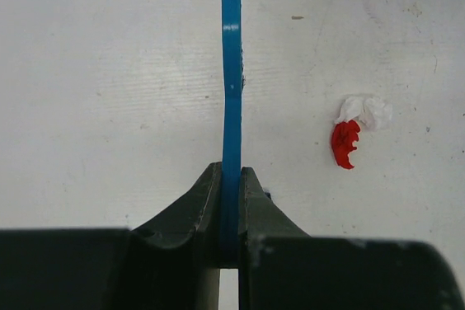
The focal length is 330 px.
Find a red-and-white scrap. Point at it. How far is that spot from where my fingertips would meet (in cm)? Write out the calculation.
Where the fingertips would meet: pixel (232, 173), depth ≈ 14.9 cm
Red-and-white scrap: pixel (349, 133), depth ≈ 32.5 cm
Ahead = object depth − fingertip depth = 32.5 − 14.9 = 17.6 cm
Right of the fingertips ≈ 11.2 cm
Down from the fingertips ≈ -2.0 cm
Distance = √(ahead² + right² + down²) = √(17.6² + 11.2² + (-2.0)²) = 21.0 cm
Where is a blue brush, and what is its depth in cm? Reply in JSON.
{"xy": [230, 58], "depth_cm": 13.9}
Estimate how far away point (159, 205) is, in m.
0.343
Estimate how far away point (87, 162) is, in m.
0.336
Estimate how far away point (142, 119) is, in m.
0.335
